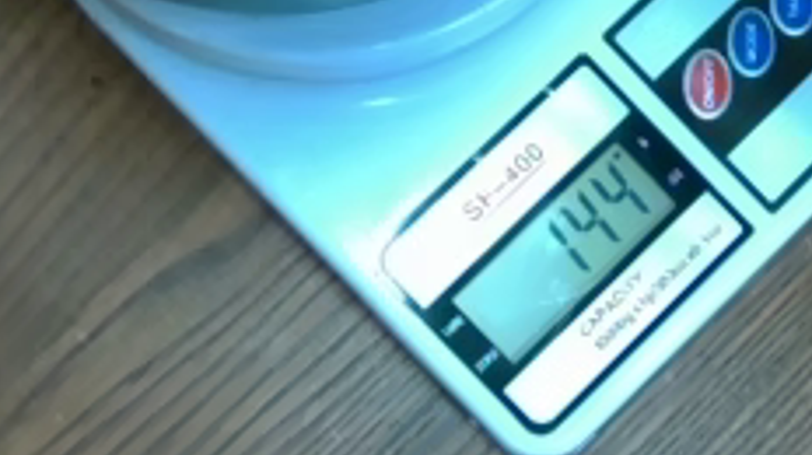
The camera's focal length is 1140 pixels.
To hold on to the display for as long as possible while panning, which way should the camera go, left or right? right
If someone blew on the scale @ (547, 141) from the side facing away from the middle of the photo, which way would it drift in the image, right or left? left
